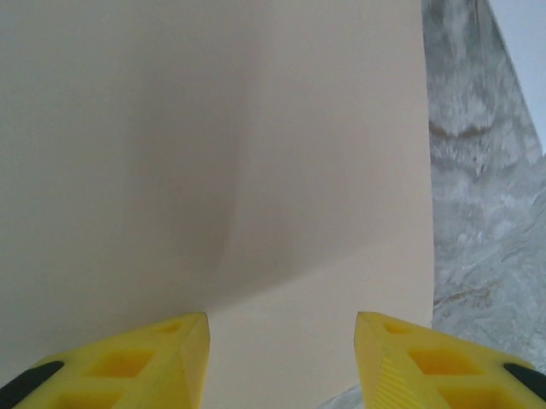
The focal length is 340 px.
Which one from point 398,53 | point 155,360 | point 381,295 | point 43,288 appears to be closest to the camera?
point 155,360

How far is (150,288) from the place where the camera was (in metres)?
0.096

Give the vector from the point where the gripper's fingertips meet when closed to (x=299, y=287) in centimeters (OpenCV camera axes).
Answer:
(0.7, -0.6, 2.5)

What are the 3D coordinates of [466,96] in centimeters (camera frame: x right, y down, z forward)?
(7.1, -4.1, 12.4)

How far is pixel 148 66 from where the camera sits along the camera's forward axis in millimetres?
83

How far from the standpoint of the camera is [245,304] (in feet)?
0.363

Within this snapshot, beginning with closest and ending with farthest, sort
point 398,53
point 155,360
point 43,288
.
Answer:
point 155,360, point 43,288, point 398,53

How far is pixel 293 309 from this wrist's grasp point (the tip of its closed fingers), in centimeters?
2.6

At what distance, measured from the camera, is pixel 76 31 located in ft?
0.243

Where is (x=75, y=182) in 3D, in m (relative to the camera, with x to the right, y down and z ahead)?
(-0.050, -0.006, 0.083)

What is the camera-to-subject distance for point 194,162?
0.306 ft

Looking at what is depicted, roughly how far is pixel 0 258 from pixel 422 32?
0.451 feet

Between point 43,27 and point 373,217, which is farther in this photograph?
point 373,217

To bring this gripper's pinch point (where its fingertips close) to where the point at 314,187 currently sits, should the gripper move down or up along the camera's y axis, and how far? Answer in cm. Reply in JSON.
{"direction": "up", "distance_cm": 4.1}

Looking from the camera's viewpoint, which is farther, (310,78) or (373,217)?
(373,217)

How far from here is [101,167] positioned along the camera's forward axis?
8.4 cm

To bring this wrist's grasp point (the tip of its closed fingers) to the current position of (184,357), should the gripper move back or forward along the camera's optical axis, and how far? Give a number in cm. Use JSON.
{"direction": "back", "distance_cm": 2.1}

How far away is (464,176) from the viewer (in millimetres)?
134

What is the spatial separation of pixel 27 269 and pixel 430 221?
13.3cm

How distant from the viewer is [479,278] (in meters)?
0.154

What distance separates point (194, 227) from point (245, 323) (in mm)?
39

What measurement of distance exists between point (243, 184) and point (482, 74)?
101 millimetres

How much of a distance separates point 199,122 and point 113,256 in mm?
43

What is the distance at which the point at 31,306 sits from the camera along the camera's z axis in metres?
0.085

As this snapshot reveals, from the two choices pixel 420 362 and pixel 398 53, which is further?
pixel 398 53

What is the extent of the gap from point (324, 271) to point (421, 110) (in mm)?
67

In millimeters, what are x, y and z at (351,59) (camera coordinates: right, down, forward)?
(23, -45, 103)
